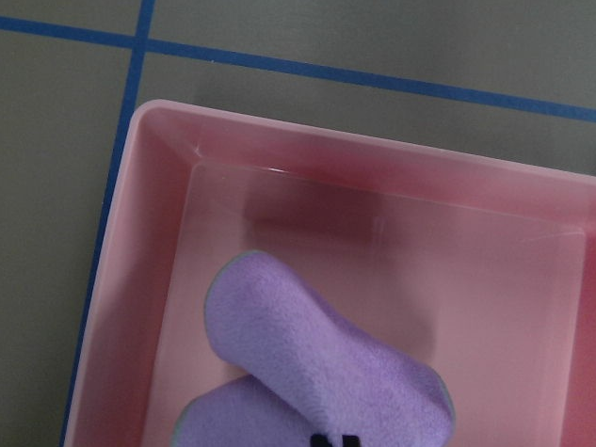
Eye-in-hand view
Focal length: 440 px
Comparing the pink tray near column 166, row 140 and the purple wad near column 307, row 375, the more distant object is the pink tray.
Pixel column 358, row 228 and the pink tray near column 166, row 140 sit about 14.9 centimetres from each other.
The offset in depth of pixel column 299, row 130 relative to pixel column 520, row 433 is -9.1 centimetres.
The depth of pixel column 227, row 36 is 33.5 centimetres.
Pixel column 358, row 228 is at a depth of 32.4 centimetres.
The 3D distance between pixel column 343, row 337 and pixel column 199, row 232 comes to 15.5 centimetres.
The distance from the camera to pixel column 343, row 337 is 20.7 centimetres.
